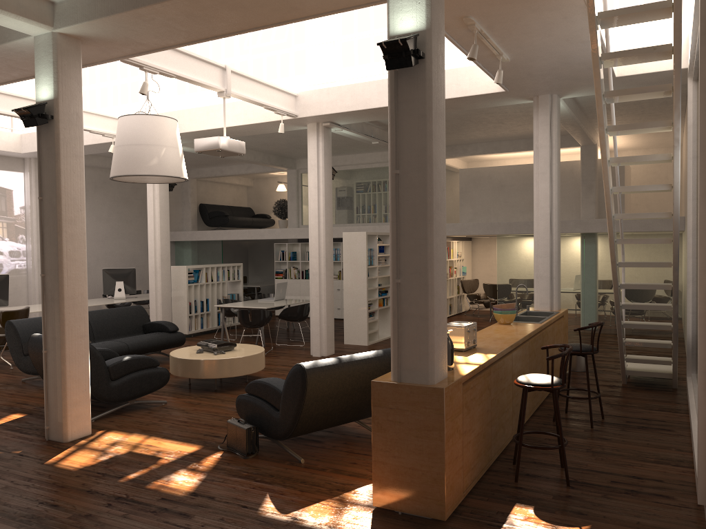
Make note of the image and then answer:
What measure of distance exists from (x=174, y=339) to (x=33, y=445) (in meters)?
5.35

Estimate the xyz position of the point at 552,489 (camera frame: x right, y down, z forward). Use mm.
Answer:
(1924, 2170, 5895)

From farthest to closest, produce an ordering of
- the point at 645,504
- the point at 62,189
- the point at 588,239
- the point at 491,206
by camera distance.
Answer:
the point at 491,206 > the point at 588,239 > the point at 62,189 > the point at 645,504

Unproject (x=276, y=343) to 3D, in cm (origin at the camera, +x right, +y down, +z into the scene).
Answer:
(-186, 191, 1477)

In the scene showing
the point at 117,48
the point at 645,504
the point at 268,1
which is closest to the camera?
the point at 645,504

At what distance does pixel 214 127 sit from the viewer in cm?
1336

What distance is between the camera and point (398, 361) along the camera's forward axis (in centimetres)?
535

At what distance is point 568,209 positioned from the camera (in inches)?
681

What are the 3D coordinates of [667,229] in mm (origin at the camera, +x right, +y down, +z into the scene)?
(7643, -864, 14880)

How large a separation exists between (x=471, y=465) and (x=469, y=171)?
45.3 ft

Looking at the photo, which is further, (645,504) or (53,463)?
(53,463)

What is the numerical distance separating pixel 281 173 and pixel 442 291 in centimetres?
2005

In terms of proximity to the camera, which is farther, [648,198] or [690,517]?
[648,198]

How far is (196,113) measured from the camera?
1359cm

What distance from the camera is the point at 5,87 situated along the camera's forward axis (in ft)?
55.8

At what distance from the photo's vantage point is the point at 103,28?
7.27m

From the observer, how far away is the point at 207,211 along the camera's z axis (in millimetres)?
23466

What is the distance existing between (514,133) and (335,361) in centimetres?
1164

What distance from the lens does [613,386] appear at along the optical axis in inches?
396

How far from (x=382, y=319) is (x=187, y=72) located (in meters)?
8.36

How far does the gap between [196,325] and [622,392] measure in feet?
35.5

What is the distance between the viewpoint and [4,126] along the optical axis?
16250 mm

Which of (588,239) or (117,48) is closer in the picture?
(117,48)
